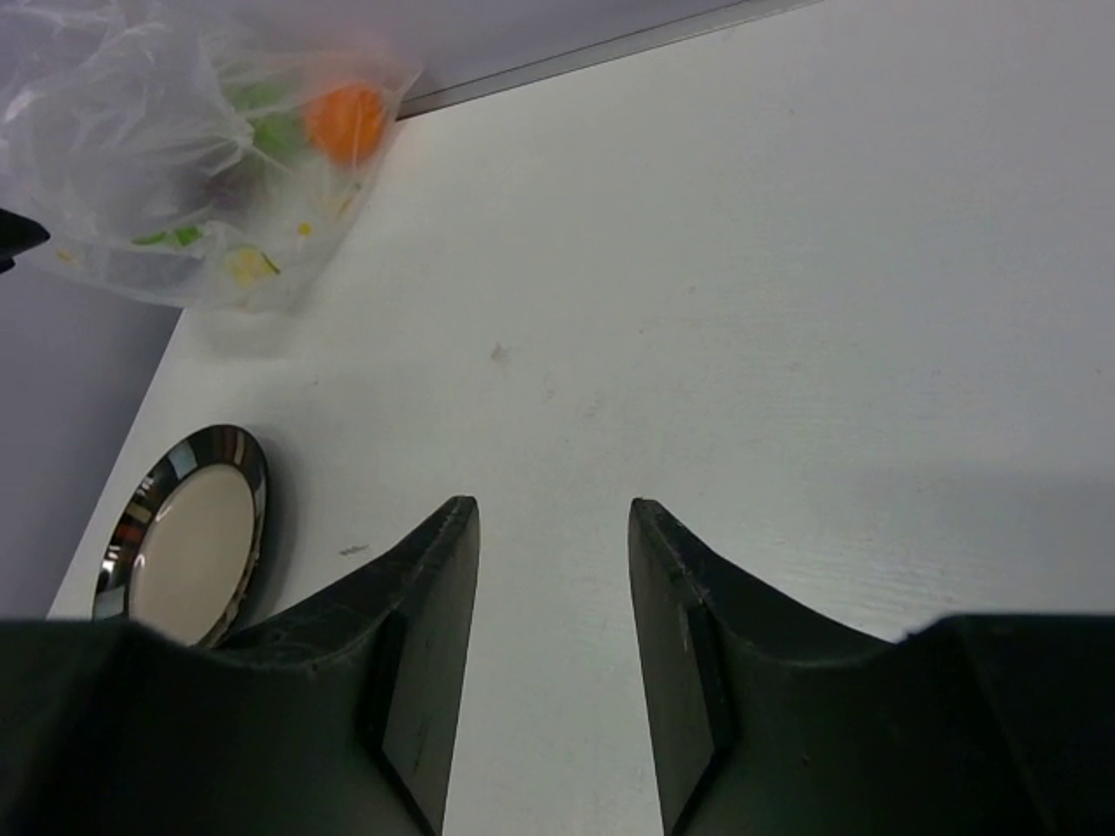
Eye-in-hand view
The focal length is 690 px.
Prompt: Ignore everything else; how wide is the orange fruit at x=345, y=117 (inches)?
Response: Roughly 3.0 inches

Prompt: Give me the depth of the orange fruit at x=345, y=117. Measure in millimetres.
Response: Roughly 637 millimetres

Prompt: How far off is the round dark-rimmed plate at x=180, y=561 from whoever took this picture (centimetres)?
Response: Roughly 56.1 centimetres

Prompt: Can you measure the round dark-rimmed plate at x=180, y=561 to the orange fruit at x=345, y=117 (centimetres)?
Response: Roughly 42.1 centimetres

